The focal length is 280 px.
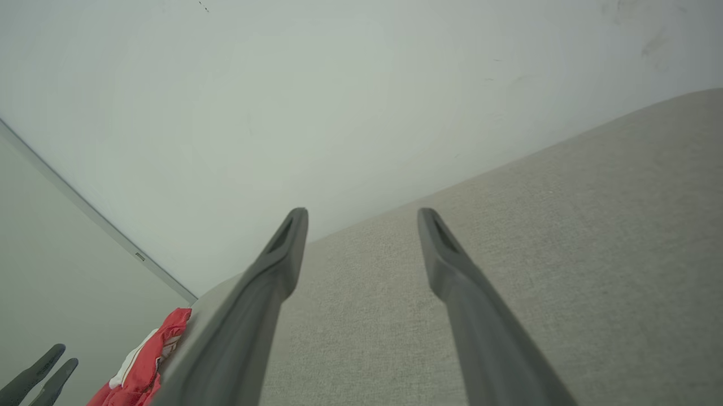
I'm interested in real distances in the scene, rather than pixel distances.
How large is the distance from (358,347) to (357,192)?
44.0 centimetres

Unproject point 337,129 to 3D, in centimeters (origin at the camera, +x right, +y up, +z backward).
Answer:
(-5.0, 15.8, -61.4)

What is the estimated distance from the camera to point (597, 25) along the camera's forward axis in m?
0.438

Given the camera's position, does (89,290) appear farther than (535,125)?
Yes

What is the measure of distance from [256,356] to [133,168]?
973 mm

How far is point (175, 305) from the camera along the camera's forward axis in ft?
3.316

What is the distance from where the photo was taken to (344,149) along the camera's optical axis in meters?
0.637

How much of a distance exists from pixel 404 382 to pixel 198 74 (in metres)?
0.701

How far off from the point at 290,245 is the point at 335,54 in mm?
542

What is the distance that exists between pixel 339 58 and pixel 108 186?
852mm

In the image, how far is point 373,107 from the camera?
22.73 inches

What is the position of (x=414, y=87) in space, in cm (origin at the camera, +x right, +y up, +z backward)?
(10.6, 22.3, -54.2)

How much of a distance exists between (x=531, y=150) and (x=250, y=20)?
620 millimetres

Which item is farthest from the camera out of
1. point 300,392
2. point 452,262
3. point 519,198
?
point 519,198

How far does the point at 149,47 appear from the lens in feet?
1.955

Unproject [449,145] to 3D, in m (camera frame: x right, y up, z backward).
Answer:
(0.190, 0.117, -0.588)

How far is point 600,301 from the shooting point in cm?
19.7

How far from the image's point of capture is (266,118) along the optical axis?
63.1 centimetres

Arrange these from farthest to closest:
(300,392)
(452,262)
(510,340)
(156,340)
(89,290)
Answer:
1. (89,290)
2. (156,340)
3. (300,392)
4. (452,262)
5. (510,340)

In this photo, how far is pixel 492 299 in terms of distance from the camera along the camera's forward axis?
0.224 feet

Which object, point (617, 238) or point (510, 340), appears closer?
point (510, 340)

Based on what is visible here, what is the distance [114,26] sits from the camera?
584 millimetres

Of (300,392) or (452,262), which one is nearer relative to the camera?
(452,262)
